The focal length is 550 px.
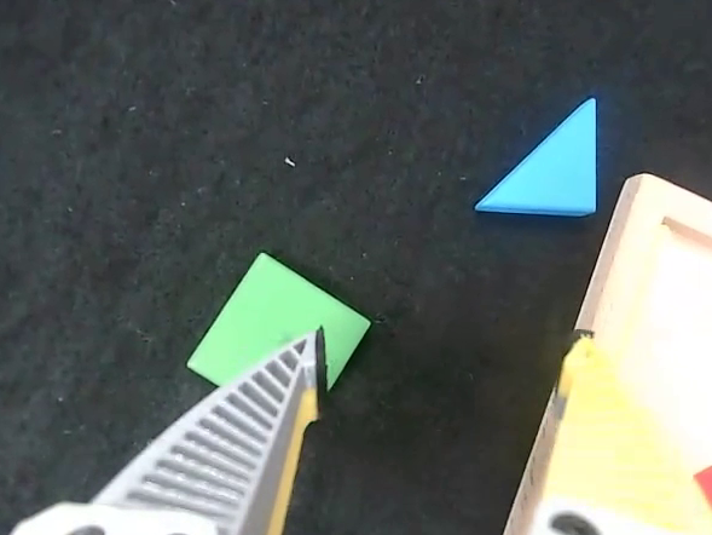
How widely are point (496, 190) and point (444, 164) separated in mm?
17

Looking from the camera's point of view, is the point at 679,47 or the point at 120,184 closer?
the point at 120,184

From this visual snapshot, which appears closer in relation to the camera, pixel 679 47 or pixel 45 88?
pixel 45 88

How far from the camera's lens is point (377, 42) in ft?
0.537

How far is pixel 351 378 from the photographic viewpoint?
0.155 m

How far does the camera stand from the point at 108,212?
150 millimetres

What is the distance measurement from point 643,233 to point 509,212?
3.9 centimetres

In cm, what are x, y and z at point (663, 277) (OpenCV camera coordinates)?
(9.2, 0.3, 16.6)

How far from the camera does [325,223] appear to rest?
0.516 feet

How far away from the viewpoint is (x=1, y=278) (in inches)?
5.70

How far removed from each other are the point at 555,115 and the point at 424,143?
4.2 centimetres

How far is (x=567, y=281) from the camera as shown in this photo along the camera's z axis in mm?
165

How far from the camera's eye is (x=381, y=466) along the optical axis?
0.509 ft

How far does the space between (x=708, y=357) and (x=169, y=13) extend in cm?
18.7

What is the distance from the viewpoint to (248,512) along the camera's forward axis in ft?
0.264

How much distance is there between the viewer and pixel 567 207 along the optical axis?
160mm

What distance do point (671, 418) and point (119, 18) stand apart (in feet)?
0.643

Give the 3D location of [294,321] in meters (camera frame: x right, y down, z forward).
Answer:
(-0.016, 0.014, 0.146)

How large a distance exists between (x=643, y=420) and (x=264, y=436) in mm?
67

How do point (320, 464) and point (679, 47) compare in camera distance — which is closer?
point (320, 464)

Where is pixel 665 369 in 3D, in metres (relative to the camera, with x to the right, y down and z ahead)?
(0.091, 0.030, 0.164)
